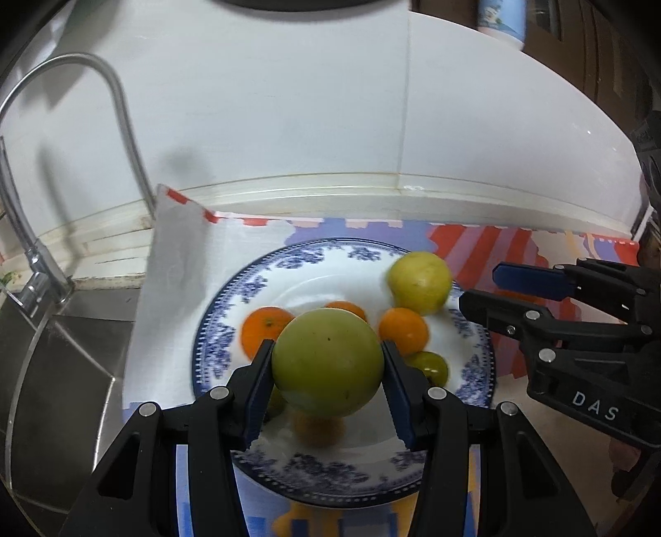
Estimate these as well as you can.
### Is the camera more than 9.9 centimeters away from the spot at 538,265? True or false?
true

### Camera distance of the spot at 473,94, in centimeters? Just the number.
17.6

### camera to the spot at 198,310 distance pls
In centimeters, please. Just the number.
19.1

